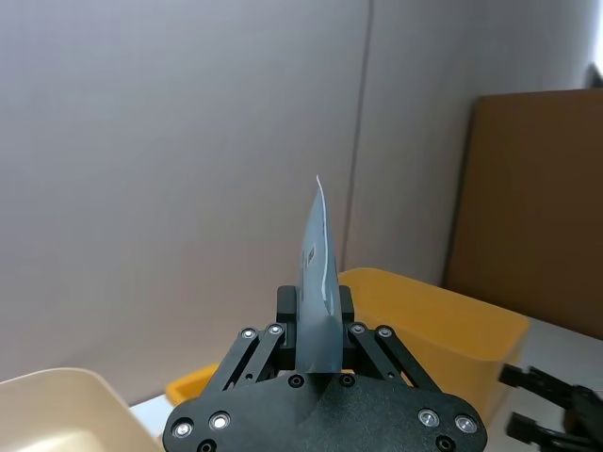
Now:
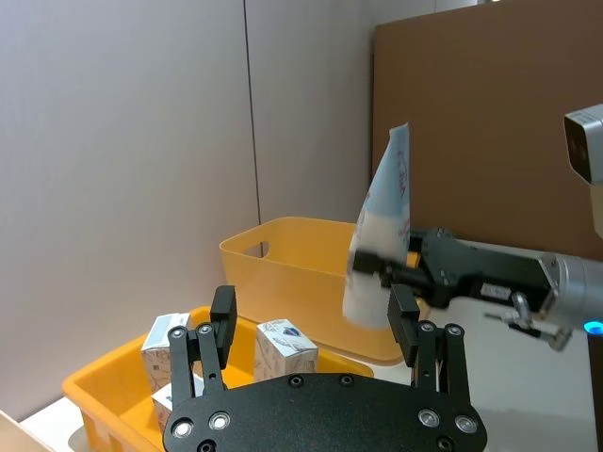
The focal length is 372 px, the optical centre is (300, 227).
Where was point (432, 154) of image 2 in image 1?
[522, 228]
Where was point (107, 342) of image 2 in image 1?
[197, 356]
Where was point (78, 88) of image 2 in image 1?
[223, 135]
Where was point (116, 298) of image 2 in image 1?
[212, 318]
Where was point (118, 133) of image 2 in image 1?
[244, 174]
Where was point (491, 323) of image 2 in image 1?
hidden
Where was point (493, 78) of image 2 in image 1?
[600, 162]
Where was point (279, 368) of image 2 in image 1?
hidden
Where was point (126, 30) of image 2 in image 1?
[268, 90]
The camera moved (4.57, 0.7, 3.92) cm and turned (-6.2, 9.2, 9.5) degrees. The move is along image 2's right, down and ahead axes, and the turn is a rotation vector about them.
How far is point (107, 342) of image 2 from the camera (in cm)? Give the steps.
Match in image 1: (197, 356)
Lens distortion: small
Without the rotation = (197, 356) rotated by (6.2, -9.2, -9.5) degrees = (155, 338)
Parallax in x = 155 - 107 = 48 px
Pixels from centre = 155 - 300 = -145 px
Depth = (focal length * move right - pixels from centre * move ahead) / parallax = (372 * 4.57 - (-145) * 3.92) / 48 = (1700.04 - (-568.4)) / 48 = 2268.44 / 48 = 47.3 cm
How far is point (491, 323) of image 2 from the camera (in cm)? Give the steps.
Match in image 1: hidden, so can't triangulate
Depth by eye ~ 55.3 cm
